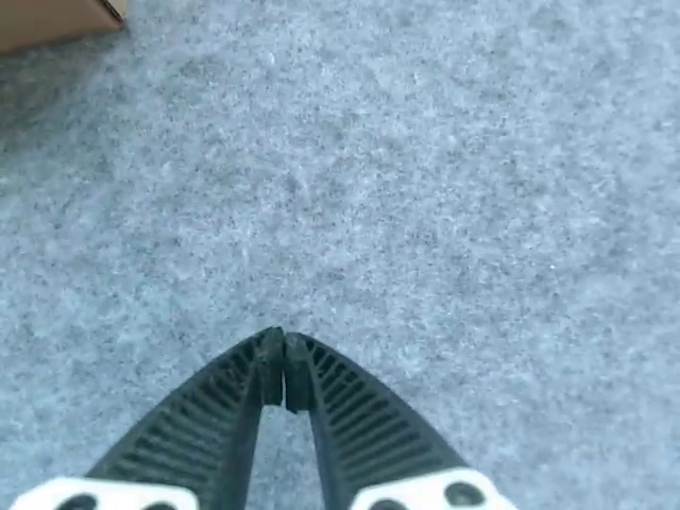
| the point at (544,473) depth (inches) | 5.4 |
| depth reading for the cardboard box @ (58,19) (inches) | 6.1 |
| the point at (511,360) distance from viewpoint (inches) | 5.6 |
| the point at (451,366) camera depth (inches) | 5.7 |
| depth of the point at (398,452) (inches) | 3.6 |
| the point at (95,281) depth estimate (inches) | 6.2 |
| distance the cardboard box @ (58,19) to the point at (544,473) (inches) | 8.1 |
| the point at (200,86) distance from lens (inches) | 6.4 |
